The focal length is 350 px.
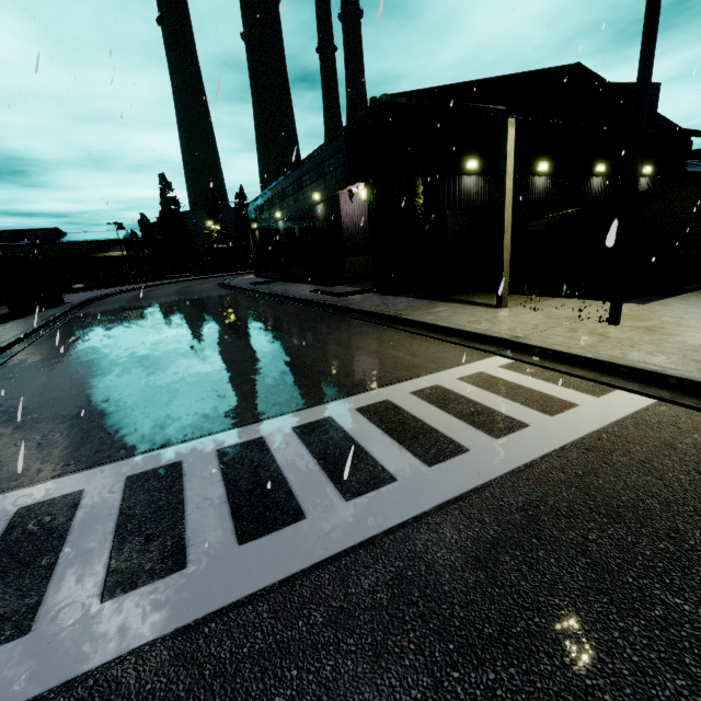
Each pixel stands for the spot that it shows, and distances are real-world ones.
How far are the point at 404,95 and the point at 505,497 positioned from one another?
53.1ft

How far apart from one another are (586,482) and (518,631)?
1.88 metres

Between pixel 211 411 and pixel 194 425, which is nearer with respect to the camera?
pixel 194 425

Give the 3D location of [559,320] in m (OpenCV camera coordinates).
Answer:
(5.30, -0.77, 8.91)

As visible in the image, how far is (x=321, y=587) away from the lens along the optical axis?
267 cm

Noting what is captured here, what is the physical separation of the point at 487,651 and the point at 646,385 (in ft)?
16.6

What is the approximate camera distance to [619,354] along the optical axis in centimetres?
621

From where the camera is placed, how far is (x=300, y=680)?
2.10m

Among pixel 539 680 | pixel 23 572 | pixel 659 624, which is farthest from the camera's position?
pixel 23 572

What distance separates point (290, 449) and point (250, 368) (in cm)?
393

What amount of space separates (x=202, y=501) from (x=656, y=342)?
8.15 m

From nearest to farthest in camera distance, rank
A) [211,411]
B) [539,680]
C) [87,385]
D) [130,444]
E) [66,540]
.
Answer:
[539,680]
[66,540]
[130,444]
[211,411]
[87,385]

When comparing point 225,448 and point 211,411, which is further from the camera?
point 211,411

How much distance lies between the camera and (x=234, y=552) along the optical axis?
305 centimetres

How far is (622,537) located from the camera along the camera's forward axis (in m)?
2.87

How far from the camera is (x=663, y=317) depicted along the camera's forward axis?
8.38m

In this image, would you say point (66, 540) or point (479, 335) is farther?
point (479, 335)

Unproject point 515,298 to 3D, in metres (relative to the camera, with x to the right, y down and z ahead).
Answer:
(5.90, -1.86, 12.54)

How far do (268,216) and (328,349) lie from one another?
2794 cm

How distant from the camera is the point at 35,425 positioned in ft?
19.8

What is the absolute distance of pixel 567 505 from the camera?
3252 mm

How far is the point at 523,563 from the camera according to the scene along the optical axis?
2717 millimetres

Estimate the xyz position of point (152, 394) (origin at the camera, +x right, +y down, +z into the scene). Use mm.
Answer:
(-3937, 883, 6980)
